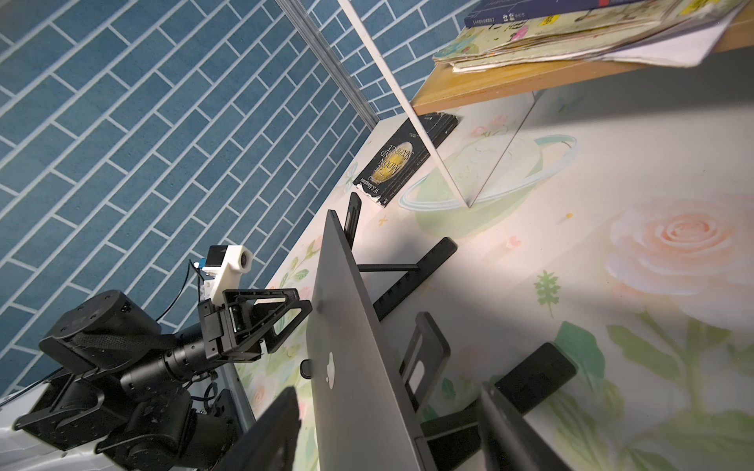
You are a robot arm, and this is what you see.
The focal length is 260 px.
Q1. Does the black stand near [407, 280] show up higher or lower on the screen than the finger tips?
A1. Higher

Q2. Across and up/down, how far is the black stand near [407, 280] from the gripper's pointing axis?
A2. Right by 3.6 cm; down by 12.6 cm

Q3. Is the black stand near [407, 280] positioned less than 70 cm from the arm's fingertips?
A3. Yes

